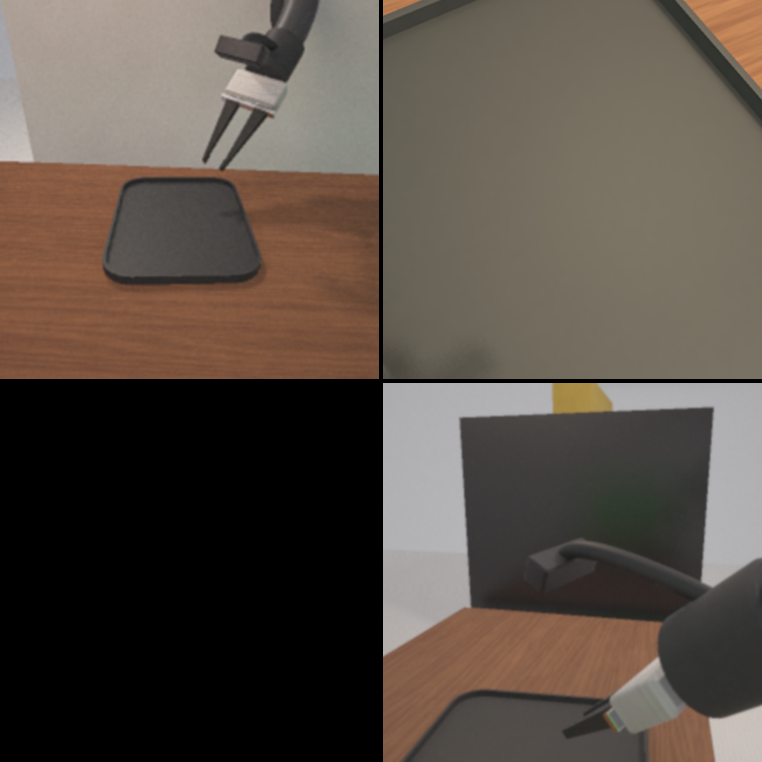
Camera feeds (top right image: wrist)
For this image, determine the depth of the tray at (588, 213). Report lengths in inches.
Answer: 9.1 in
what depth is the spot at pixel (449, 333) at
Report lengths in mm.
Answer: 206 mm
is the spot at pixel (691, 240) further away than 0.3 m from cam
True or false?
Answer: false
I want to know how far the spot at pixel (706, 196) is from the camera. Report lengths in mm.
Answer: 239 mm
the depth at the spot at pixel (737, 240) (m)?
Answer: 0.232 m
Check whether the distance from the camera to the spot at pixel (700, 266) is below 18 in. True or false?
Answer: true
